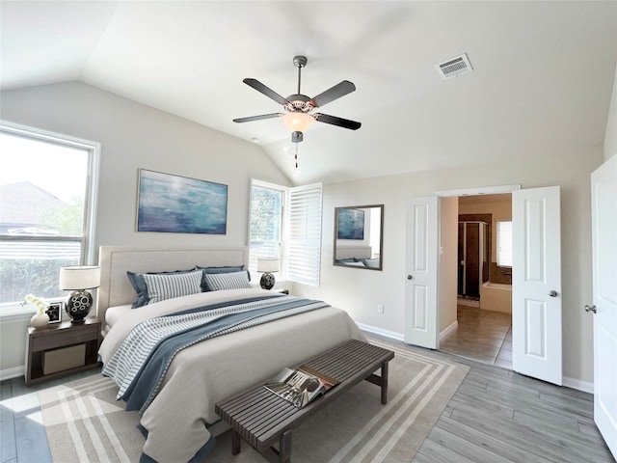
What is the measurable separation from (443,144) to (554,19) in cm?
163

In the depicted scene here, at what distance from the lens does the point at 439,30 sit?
2.09 m

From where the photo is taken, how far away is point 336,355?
2473mm

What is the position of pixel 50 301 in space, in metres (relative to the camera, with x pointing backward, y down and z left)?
(-2.92, 0.73, 2.70)

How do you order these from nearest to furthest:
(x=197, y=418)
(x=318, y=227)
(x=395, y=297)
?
(x=197, y=418)
(x=395, y=297)
(x=318, y=227)

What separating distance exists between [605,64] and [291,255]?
464 cm

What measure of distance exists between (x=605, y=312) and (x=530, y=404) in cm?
110

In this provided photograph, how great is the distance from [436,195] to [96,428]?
4.28m

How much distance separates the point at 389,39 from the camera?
2195 millimetres

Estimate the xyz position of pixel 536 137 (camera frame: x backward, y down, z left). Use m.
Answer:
(-3.05, -1.03, -2.50)

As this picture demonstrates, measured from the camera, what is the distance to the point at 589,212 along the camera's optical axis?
113 inches

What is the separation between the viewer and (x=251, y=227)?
4.89 m

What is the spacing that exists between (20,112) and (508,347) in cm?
638

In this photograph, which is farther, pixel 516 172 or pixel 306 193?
pixel 306 193

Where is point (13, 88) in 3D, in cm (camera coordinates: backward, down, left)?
(-266, -137, 281)

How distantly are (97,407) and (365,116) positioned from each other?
3.98 metres

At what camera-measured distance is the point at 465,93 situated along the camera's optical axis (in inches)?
111

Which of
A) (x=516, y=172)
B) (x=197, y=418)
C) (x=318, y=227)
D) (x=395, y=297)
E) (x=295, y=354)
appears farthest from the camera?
(x=318, y=227)

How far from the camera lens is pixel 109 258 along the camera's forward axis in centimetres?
317

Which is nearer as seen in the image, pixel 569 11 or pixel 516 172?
pixel 569 11

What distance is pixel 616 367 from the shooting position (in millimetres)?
1937

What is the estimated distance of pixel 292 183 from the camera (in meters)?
5.58
